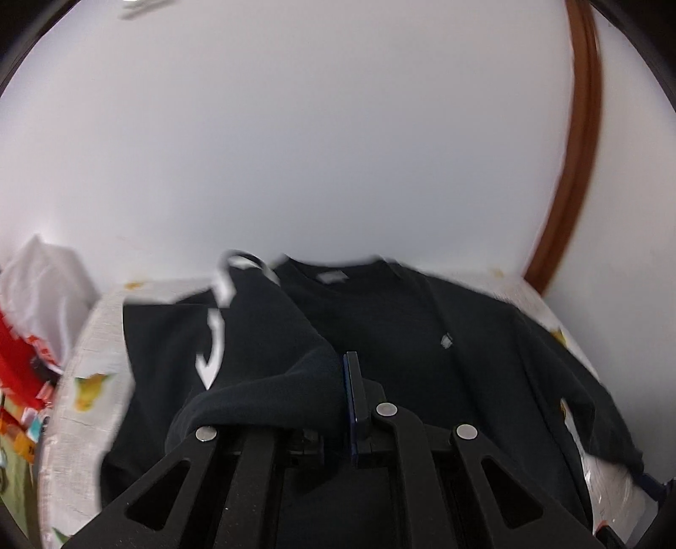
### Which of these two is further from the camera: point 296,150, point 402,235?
point 402,235

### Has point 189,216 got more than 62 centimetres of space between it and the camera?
no

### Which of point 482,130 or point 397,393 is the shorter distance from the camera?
point 397,393

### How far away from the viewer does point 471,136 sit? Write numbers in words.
thirty-five centimetres

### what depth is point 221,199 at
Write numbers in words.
thirty-six centimetres

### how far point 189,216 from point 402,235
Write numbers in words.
thirty-seven centimetres

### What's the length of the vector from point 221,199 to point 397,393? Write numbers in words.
thirty-six centimetres

